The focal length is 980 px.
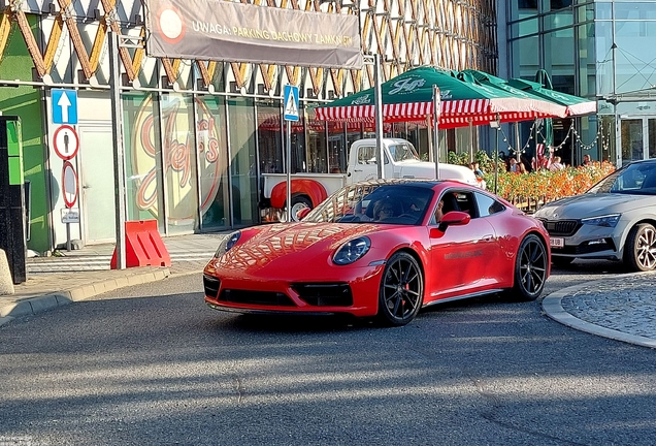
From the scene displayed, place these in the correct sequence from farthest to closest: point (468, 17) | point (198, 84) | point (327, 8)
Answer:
point (468, 17) > point (327, 8) > point (198, 84)

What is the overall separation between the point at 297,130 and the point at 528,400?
2109 cm

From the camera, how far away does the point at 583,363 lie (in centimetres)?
692

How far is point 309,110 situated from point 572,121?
20825 mm

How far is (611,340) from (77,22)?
45.1ft

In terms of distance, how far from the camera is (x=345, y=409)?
5.61 m

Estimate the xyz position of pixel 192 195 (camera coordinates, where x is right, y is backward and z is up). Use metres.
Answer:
(-3.02, -21.70, 0.61)

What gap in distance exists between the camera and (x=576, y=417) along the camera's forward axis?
17.8ft

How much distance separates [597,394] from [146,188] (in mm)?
15366

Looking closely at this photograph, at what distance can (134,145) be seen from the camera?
19891 millimetres

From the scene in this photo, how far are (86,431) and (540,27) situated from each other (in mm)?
45028

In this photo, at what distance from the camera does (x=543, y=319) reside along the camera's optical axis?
898cm

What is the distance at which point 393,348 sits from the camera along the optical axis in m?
7.50

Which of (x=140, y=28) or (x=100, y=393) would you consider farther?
(x=140, y=28)

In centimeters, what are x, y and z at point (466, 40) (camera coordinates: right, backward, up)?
(609, -4281, 799)

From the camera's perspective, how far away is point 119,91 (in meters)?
14.0

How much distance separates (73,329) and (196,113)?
1350 centimetres

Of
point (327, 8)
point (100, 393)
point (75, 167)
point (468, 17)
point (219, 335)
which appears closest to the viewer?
point (100, 393)

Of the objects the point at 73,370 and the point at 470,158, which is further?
the point at 470,158

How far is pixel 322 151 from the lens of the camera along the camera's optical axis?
27.9 m

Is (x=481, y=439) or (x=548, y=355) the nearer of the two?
(x=481, y=439)

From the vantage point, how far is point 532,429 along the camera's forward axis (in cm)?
517

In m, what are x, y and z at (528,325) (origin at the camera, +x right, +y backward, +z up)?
(1.77, -8.61, -0.91)
